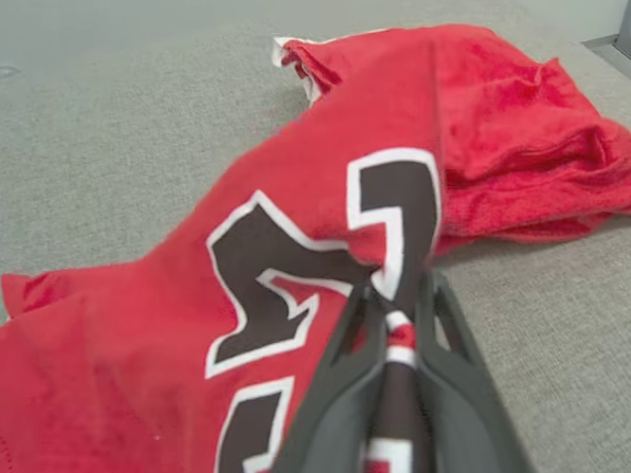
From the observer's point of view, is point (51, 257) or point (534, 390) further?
point (51, 257)

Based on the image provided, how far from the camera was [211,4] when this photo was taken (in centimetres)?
67.4

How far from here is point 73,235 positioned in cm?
27.0

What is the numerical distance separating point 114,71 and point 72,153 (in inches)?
3.90

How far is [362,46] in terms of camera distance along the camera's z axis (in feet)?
0.894

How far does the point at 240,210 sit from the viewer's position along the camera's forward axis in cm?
12.5

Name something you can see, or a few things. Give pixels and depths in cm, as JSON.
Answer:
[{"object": "fabric", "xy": [296, 268], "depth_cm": 11.7}]

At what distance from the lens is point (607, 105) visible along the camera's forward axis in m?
0.312

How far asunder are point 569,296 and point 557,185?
50 mm

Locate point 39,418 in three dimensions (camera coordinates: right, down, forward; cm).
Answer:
(-9.6, 6.4, 19.2)

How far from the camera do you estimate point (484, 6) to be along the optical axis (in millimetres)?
411

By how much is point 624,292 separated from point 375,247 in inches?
7.10

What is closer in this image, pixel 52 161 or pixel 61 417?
pixel 61 417

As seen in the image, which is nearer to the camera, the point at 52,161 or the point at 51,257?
the point at 51,257

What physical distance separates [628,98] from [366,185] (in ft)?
0.981

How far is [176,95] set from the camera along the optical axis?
0.346 metres

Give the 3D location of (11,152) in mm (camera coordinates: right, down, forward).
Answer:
(-176, -49, 323)

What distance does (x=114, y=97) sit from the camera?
35.5 cm
